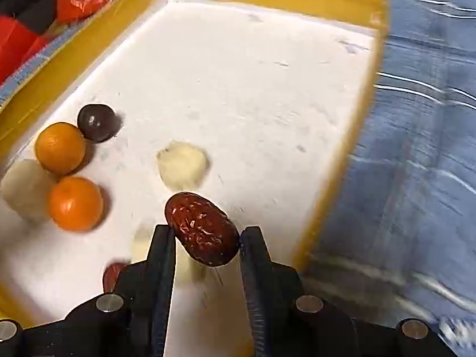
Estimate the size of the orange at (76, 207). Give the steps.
Real size: about 3.2 cm
Edges: (76, 176), (76, 231)
Size in pixels = 231 - 176 = 55 px
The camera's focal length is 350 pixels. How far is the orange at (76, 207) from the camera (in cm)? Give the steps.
Depth = focal length * real size / size in pixels = 350 * 3.2 / 55 = 20.4 cm
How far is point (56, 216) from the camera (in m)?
0.19
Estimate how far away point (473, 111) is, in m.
0.20
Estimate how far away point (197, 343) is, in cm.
15.2
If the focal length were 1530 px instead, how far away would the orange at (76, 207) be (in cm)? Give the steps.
Depth = focal length * real size / size in pixels = 1530 * 3.2 / 55 = 89.0 cm
